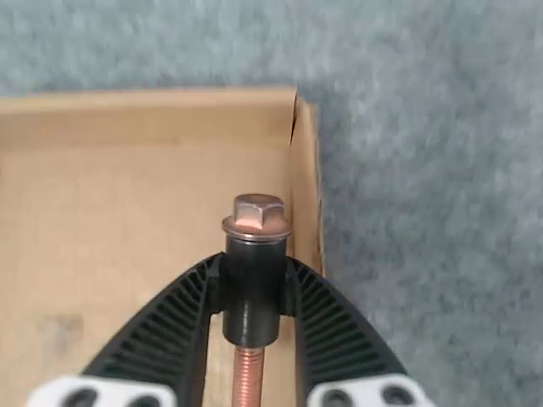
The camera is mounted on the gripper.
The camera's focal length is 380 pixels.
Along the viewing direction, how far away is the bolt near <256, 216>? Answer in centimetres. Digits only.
11.8
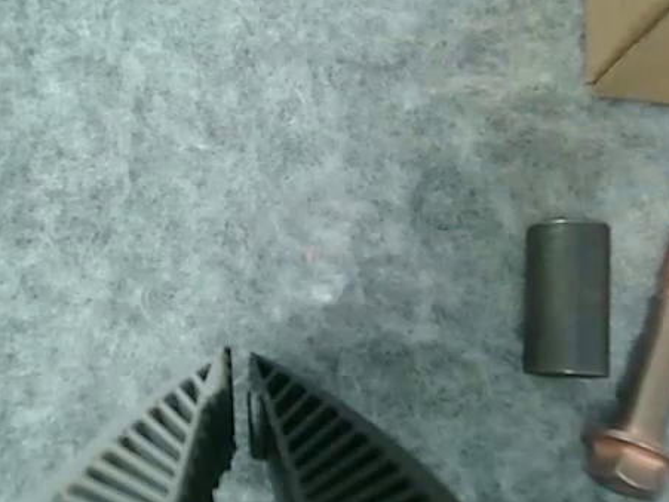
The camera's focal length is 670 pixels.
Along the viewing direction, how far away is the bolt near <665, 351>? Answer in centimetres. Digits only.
14.1
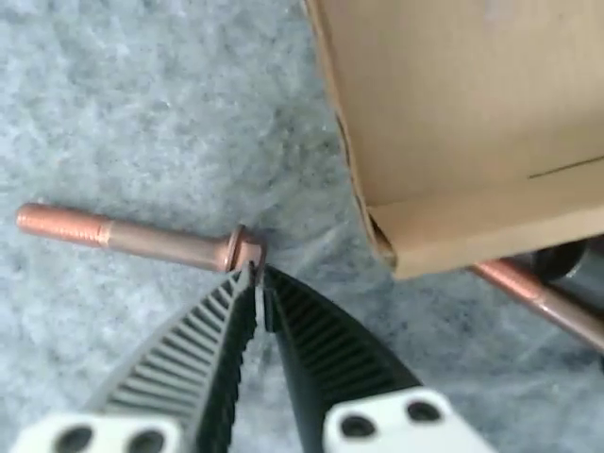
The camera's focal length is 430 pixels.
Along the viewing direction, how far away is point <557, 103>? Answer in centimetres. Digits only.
13.4
